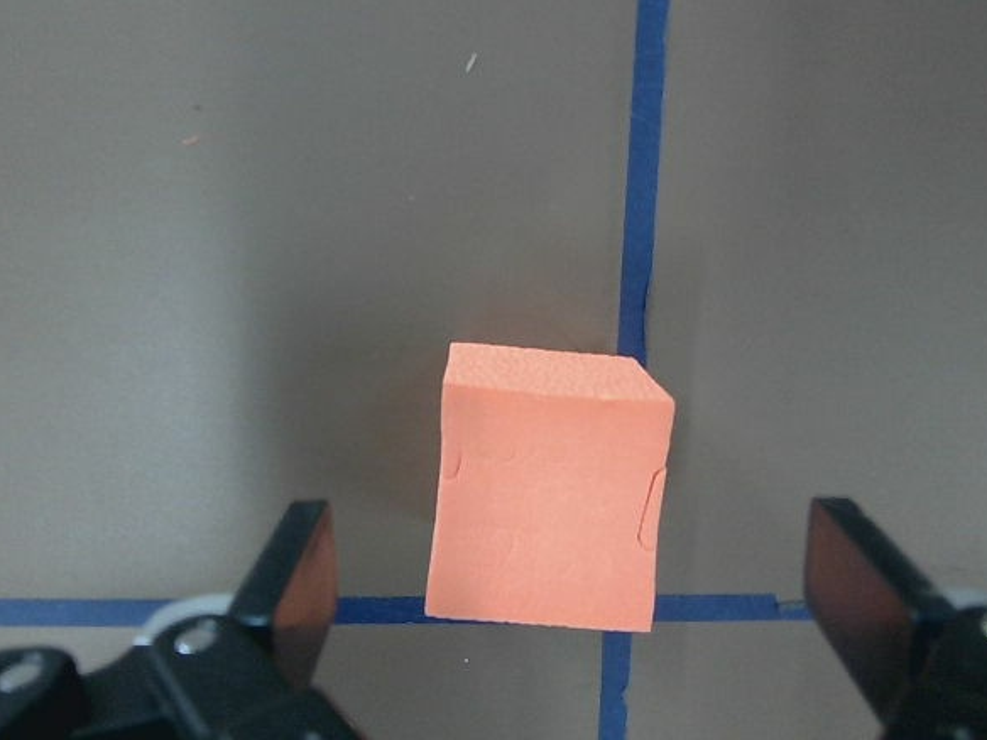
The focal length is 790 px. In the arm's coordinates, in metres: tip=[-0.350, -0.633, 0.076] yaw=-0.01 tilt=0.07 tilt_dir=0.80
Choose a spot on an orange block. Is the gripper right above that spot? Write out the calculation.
Orange block: at (555, 436)
Going straight down, the gripper lands at: (554, 464)
Gap right in the image ≈ 0.000 m
Gap up in the image ≈ 0.008 m
Image right, in the arm's axes = (cos(yaw), sin(yaw)) = (cos(-0.01), sin(-0.01)) = (1.000, -0.010)
Image up, in the arm's axes = (-sin(yaw), cos(yaw)) = (0.010, 1.000)
Move = gap right · image right + gap up · image up = 0.000 · (1.000, -0.010) + 0.008 · (0.010, 1.000) = (0.000, 0.008) m
Target = tip + move = (-0.350, -0.633) + (0.000, 0.008) = (-0.350, -0.625) m
Length of the move = √(0.000² + 0.008²) = 0.008 m
Lined up (within 0.02 m)? 0.008 < 0.02, so yes
